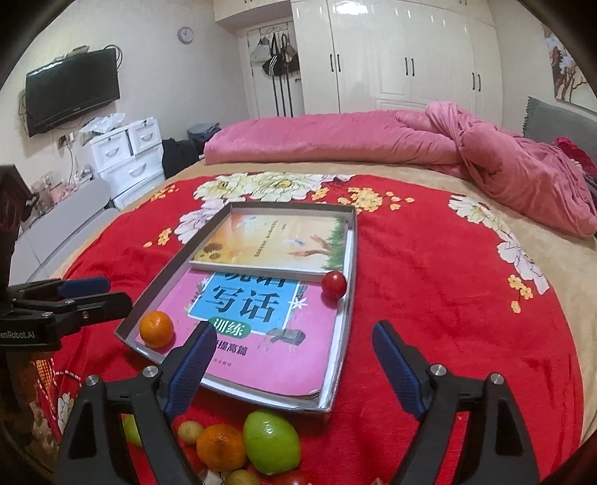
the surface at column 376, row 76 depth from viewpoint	174.1 centimetres.
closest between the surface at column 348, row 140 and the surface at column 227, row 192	The surface at column 227, row 192.
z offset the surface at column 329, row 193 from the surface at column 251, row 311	19.7 centimetres.
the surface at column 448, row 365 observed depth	16.0 centimetres.
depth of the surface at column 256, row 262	28.6 centimetres.
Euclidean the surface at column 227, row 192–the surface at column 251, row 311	34.3 centimetres.
